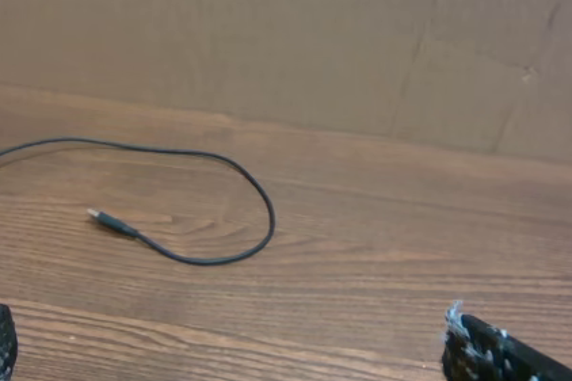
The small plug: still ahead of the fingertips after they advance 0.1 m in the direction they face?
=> Yep.
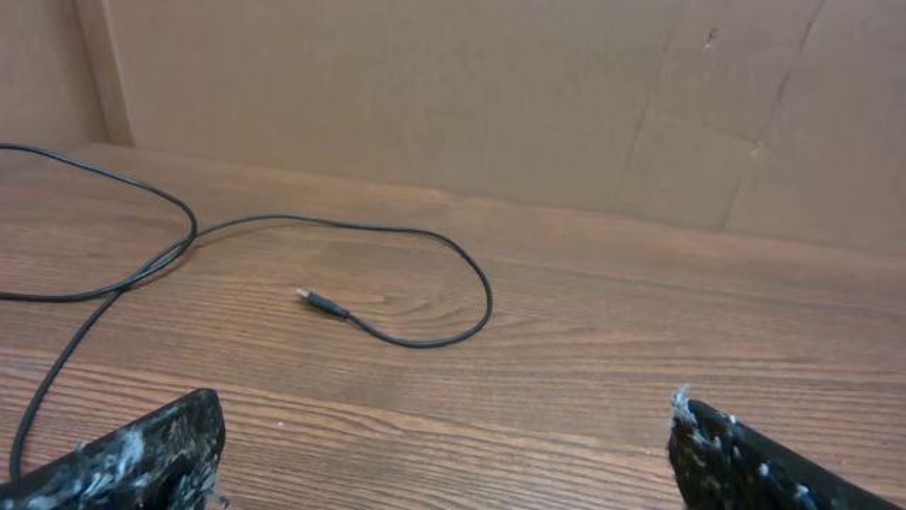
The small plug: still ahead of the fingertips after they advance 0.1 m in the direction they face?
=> Yep.
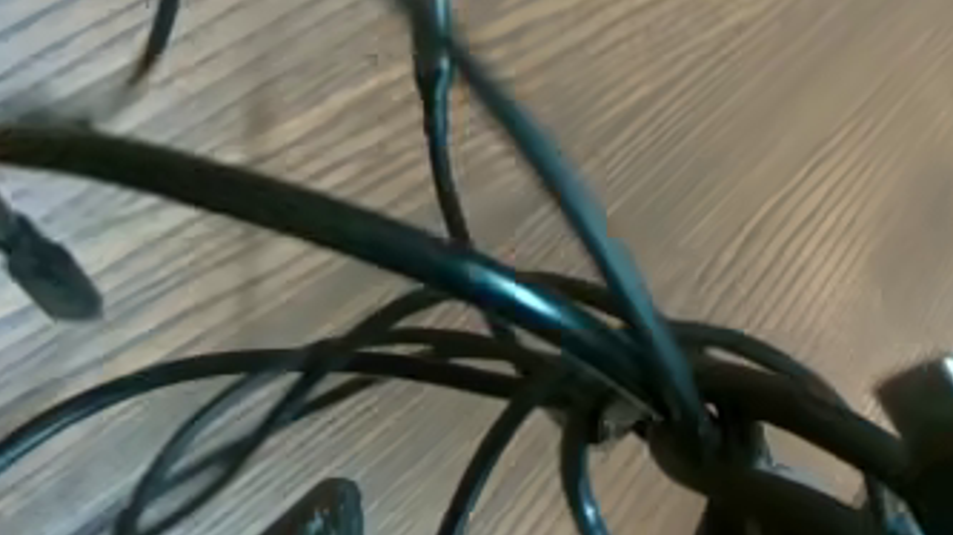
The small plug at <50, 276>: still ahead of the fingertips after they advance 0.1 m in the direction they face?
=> Yep.
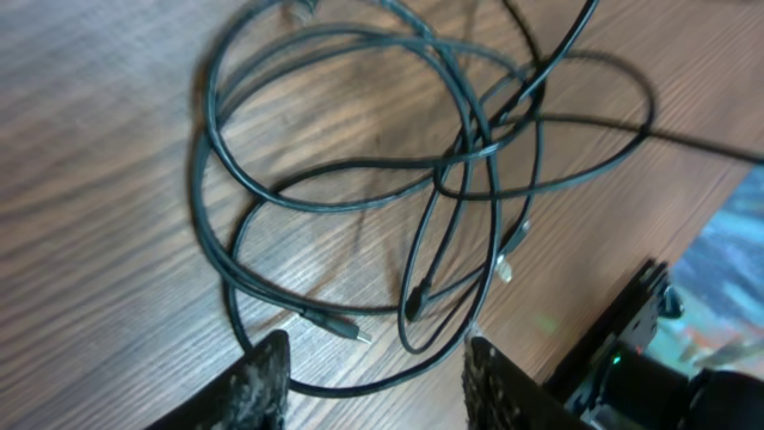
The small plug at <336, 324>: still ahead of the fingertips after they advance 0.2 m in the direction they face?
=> Nope.
